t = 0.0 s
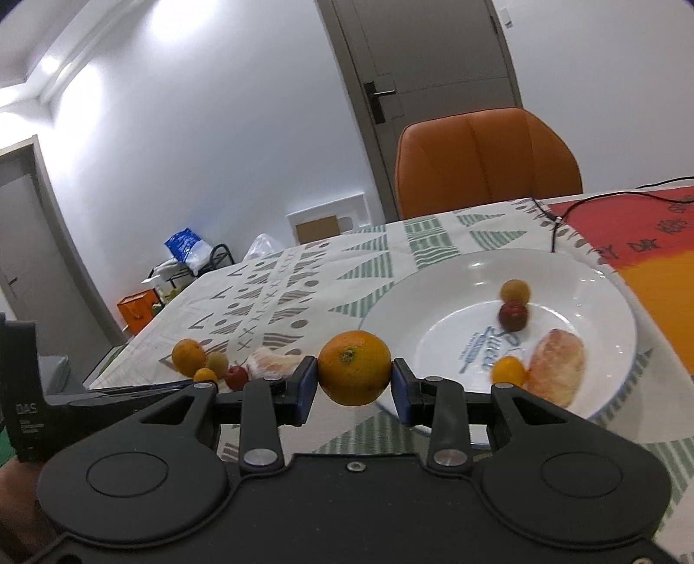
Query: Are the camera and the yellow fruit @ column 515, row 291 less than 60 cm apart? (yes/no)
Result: Yes.
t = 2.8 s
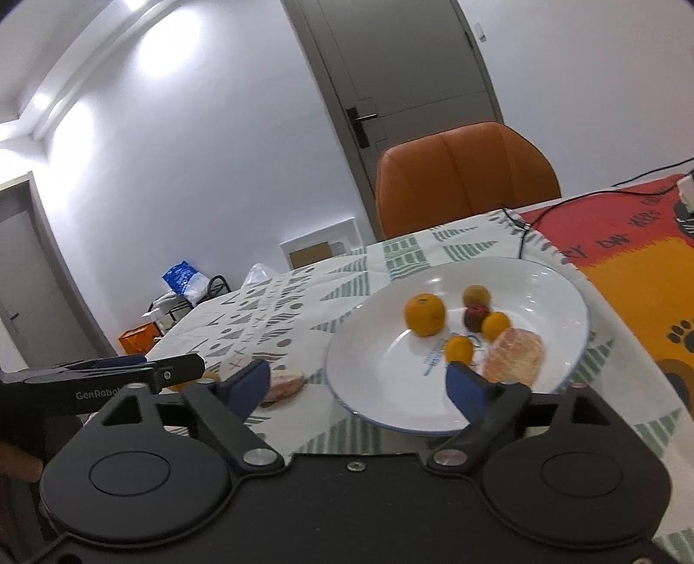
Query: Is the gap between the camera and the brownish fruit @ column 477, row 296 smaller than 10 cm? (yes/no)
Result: No.
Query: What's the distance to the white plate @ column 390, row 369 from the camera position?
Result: Approximately 25.8 cm.
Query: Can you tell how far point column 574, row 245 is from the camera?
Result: Approximately 33.4 cm.
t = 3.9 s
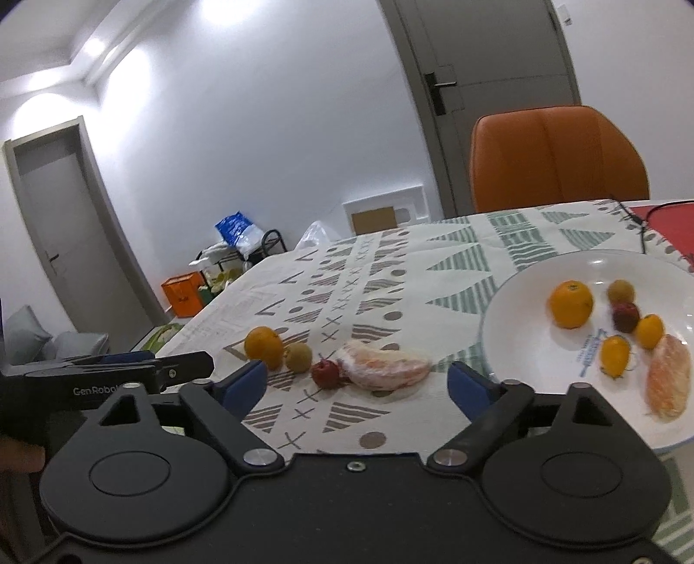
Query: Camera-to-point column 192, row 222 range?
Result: Approximately 210.6 cm.
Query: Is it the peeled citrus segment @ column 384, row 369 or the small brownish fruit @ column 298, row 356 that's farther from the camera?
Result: The small brownish fruit.
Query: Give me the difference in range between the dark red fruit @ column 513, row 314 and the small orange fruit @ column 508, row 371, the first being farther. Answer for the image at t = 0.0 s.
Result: Approximately 5.2 cm.
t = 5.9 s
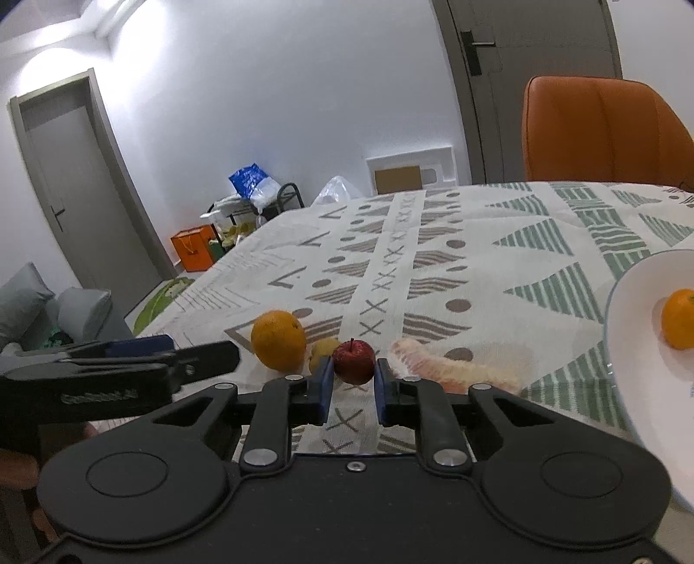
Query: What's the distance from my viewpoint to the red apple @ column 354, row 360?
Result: Approximately 12.7 cm.
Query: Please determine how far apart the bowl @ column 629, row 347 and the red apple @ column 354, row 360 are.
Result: Approximately 14.3 cm.
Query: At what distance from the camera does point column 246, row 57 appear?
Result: Approximately 140.9 cm.
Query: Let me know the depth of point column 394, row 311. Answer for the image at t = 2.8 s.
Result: Approximately 30.4 cm.
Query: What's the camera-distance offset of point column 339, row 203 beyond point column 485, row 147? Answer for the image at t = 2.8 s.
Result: Approximately 98.6 cm.
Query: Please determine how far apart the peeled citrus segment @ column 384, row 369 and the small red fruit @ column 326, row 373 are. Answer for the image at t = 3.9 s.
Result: Approximately 5.0 cm.
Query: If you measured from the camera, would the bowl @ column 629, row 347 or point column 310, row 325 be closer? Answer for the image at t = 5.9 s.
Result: The bowl @ column 629, row 347.
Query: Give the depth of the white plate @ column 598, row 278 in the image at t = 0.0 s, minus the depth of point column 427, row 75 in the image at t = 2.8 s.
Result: -117.3 cm.
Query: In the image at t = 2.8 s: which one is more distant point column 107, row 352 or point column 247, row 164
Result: Point column 107, row 352.
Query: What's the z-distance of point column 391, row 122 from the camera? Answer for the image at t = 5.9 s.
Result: Approximately 144.9 cm.
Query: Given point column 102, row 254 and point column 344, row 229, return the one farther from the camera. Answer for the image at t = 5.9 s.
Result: Point column 102, row 254.
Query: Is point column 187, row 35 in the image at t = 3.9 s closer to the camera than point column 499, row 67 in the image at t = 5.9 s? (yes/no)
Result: No.
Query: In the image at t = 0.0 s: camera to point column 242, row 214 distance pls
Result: Approximately 180.4 cm.
